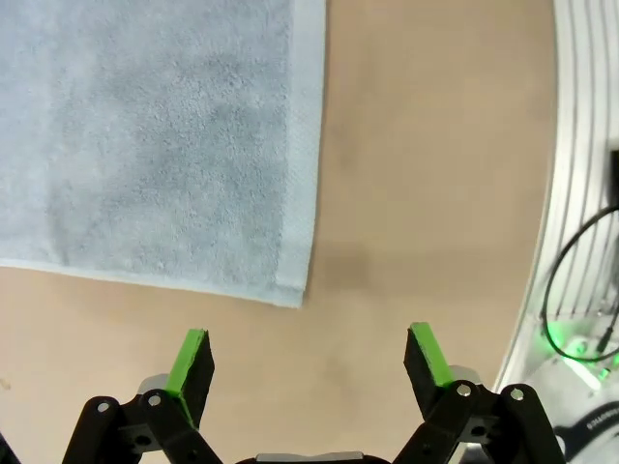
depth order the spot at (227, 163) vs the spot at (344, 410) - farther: The spot at (344, 410)
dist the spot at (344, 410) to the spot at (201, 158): 20.1 centimeters
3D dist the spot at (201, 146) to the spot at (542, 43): 21.8 centimeters
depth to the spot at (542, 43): 15.7 centimeters
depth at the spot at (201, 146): 18.7 centimeters
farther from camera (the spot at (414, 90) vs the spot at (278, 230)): The spot at (278, 230)
